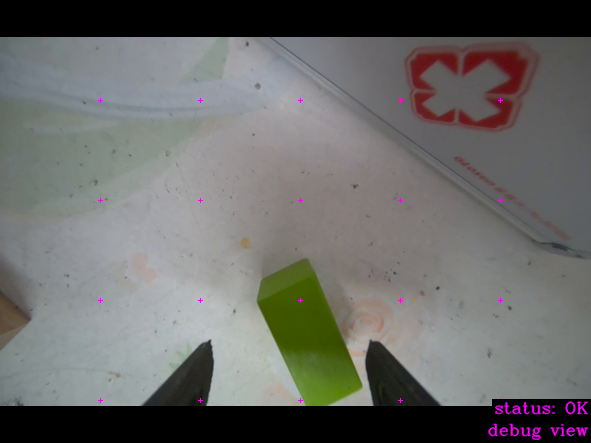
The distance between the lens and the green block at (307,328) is 10 centimetres.
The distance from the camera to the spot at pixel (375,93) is 10 centimetres.
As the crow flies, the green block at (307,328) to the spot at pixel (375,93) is 11 centimetres.
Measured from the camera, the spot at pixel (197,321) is 12 centimetres away.
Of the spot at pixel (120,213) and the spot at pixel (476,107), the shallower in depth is the spot at pixel (476,107).
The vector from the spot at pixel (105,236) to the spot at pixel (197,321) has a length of 7 centimetres.
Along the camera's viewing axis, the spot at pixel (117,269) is 11 centimetres out.
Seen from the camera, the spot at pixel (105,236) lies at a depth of 11 centimetres.
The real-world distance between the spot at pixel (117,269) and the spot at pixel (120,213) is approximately 3 centimetres.
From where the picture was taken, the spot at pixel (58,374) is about 12 centimetres away.
